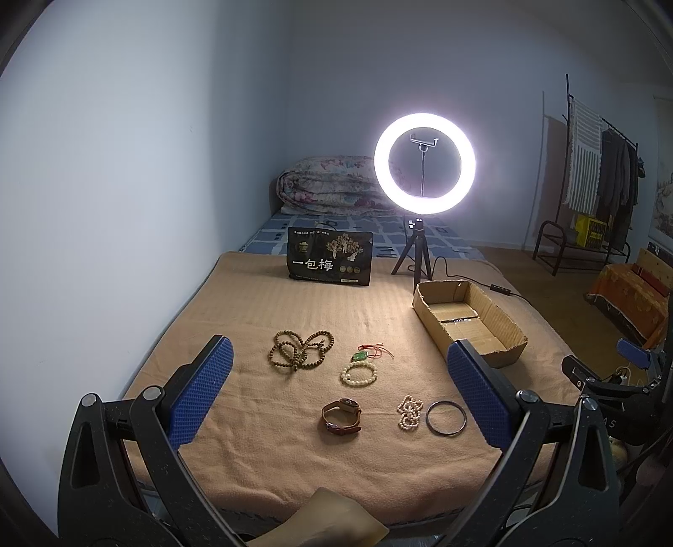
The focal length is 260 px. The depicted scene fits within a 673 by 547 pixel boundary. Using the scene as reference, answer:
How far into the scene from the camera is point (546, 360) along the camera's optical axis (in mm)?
407

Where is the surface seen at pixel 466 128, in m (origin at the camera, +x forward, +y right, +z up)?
(1.604, 0.982, 1.041)

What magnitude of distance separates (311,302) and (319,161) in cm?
96.0

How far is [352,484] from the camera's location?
240 millimetres

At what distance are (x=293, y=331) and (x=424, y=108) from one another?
1795mm

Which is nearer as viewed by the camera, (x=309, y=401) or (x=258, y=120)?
(x=309, y=401)

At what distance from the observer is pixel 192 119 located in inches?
20.41

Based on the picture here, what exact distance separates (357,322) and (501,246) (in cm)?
206.7

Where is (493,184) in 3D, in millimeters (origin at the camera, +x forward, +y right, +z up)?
(1782, 1285, 669)

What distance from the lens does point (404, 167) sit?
0.604 m

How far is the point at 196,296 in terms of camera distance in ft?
1.969

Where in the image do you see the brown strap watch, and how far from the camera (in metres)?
(342,417), 0.342 metres

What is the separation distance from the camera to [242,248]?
97.1cm

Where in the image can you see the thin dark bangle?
[446,418]

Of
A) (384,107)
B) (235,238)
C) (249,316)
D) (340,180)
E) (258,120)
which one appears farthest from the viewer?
(384,107)

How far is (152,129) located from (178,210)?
0.217 m

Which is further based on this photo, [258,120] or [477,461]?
[258,120]

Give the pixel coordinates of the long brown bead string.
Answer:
(300, 350)

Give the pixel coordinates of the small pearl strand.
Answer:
(409, 412)

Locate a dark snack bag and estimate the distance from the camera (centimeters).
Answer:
[330,256], 69.9 centimeters

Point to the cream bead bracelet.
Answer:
[358,374]

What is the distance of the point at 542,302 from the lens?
3.959 feet

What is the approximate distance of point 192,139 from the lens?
1.790 ft
